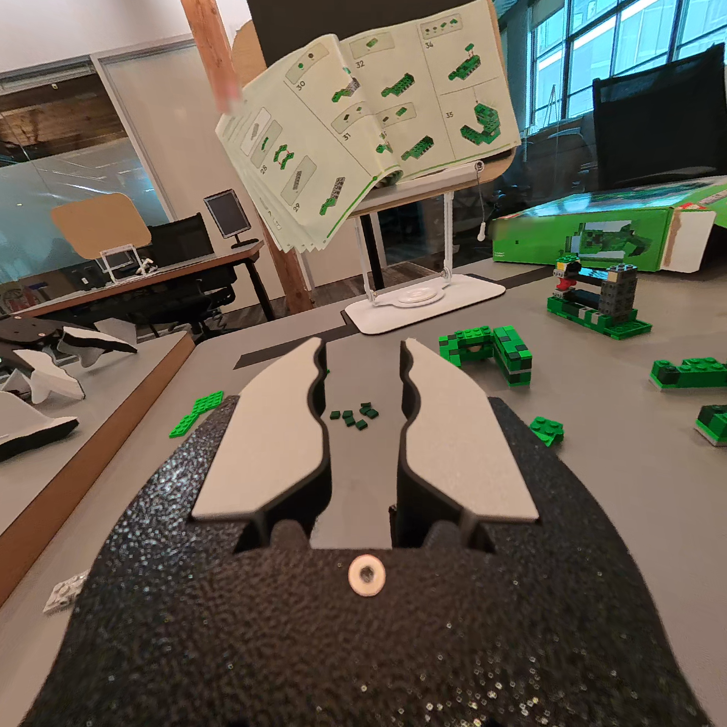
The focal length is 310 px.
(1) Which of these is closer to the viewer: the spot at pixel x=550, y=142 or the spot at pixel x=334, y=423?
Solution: the spot at pixel x=334, y=423
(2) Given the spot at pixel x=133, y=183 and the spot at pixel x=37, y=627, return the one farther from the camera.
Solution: the spot at pixel x=133, y=183
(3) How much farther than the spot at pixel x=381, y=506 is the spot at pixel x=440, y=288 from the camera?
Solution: about 31.1 centimetres
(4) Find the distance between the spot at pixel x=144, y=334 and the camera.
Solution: about 358.3 centimetres
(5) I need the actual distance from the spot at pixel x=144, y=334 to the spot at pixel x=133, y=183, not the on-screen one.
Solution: about 159.3 centimetres
